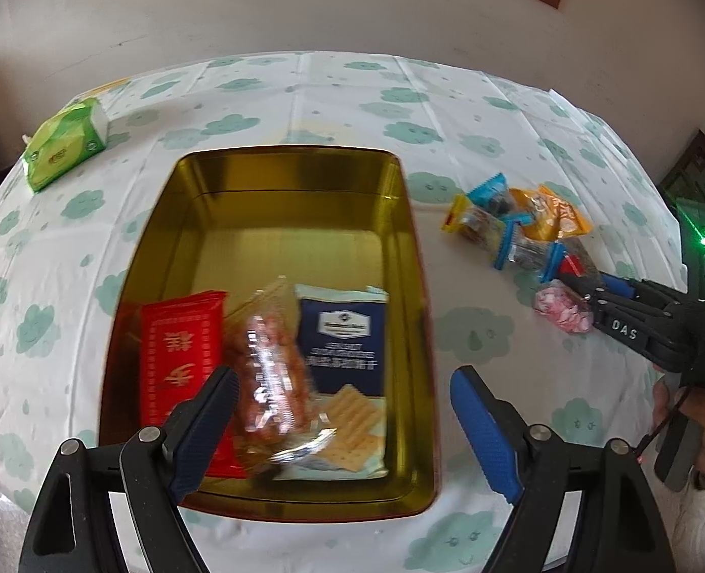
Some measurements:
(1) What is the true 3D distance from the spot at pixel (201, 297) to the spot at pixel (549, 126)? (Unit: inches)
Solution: 21.7 in.
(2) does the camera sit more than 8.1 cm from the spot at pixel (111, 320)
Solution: Yes.
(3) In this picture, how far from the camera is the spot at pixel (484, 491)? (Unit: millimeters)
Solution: 157 mm.
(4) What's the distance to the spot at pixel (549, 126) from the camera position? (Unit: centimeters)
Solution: 39.6 cm.
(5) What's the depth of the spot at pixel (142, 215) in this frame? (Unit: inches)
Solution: 9.3 in.
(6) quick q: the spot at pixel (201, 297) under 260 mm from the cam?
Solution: Yes.
